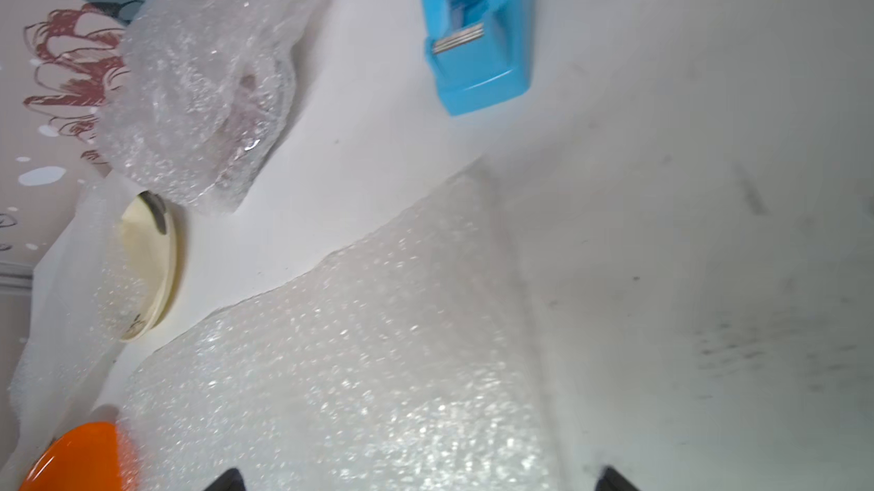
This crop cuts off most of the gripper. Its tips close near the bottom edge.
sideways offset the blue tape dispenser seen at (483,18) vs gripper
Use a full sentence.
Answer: The side-to-side move that centers the gripper on the blue tape dispenser seen at (483,18) is 2.8 cm right.
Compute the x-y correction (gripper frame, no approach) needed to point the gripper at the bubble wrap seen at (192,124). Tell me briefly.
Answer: Move 17.3 cm left and 7.3 cm up.
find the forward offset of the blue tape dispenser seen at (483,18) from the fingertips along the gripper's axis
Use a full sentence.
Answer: Depth-wise, along the approach, the blue tape dispenser seen at (483,18) lies in front of the fingers by 13.2 cm.
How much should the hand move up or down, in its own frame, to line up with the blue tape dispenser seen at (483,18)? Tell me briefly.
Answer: Shift 11.9 cm up.
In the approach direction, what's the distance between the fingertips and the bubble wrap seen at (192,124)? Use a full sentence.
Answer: In the gripper's forward direction, the gap from the tips to the bubble wrap seen at (192,124) measures 22.2 cm.
